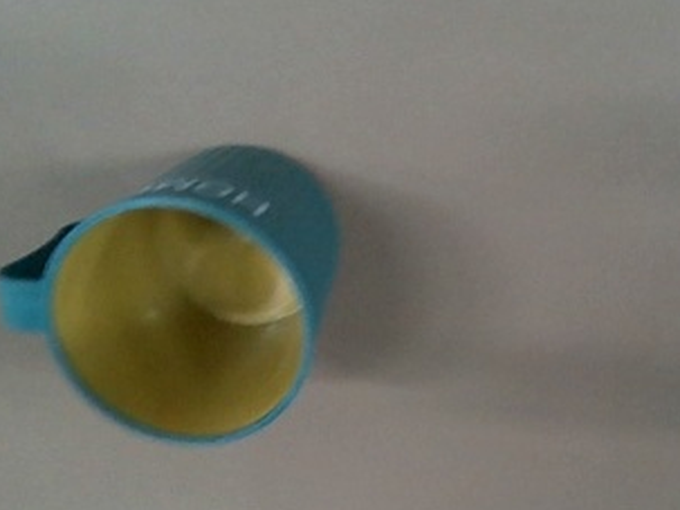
Q1. Could you work out the distance between the cup @ (189, 295) and the surface at (548, 32) (cm)? Leave out the unit.
A1. 17.5

Q2. Compute the depth of the cup @ (189, 295) in camera coordinates. I need it in cm. Leave out the unit.
A2. 36.8

Q3. Figure out whether the surface at (218, 205) or the surface at (548, 32) is nearer the camera.
A3. surface at (218, 205)

Q4. i need the depth for the surface at (129, 153)
I need it in cm. Leave out the unit.
A4. 35.6

Q5. At what distance from the camera does the surface at (364, 70) appear (cm)? Leave out the unit.
A5. 33.3

Q6. Estimate the distance that separates the surface at (281, 293) and the surface at (364, 70). I need it in cm. Leave out the unit.
A6. 9.6

